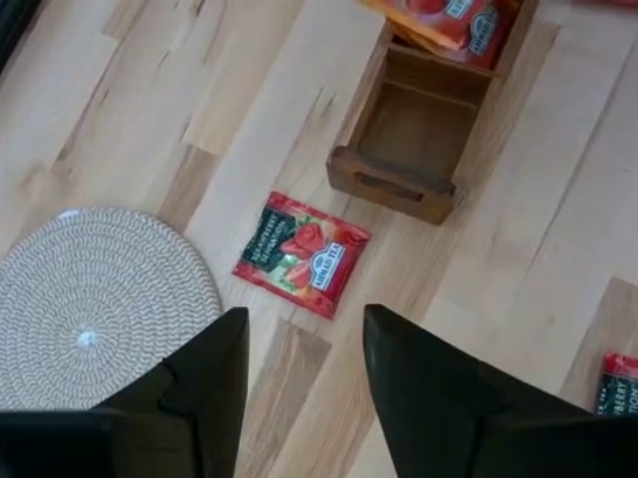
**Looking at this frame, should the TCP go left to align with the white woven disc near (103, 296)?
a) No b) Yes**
b) Yes

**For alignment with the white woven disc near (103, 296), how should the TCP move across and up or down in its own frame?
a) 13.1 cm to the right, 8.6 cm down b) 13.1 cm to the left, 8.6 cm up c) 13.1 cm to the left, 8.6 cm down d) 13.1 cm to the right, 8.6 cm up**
c) 13.1 cm to the left, 8.6 cm down

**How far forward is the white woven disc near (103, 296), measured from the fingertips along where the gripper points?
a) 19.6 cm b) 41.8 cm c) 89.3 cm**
a) 19.6 cm

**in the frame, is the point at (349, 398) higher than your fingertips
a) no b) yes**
a) no

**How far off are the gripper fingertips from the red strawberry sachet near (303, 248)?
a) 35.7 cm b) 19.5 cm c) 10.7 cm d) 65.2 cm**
b) 19.5 cm

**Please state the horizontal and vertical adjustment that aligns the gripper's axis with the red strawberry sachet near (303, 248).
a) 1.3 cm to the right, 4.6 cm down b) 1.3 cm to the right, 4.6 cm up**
a) 1.3 cm to the right, 4.6 cm down

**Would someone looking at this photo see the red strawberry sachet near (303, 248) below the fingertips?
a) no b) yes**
a) no

